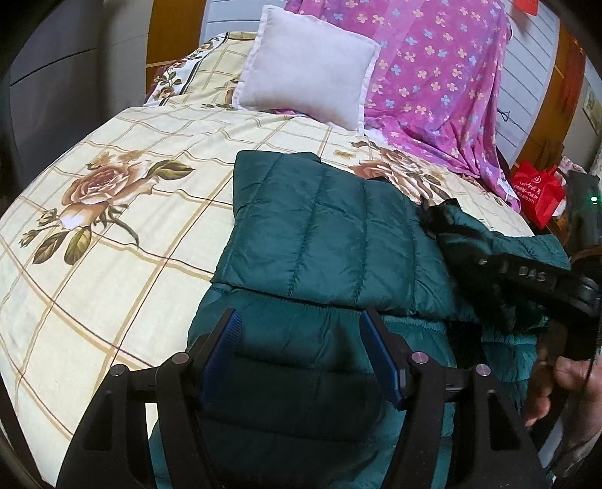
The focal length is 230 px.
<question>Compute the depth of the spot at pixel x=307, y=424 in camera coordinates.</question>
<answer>4.2 in</answer>
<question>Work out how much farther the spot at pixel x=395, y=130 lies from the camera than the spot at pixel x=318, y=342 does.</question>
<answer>25.0 in</answer>
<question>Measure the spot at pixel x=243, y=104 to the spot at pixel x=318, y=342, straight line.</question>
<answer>26.4 in</answer>
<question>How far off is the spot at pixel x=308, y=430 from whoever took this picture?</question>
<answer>4.2 in</answer>
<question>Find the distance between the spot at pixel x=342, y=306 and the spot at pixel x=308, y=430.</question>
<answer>3.5 in</answer>
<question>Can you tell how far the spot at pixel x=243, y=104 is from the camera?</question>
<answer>22.2 in</answer>
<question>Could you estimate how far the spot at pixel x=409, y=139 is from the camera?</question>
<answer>29.6 in</answer>
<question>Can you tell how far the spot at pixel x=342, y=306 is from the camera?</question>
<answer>6.4 in</answer>
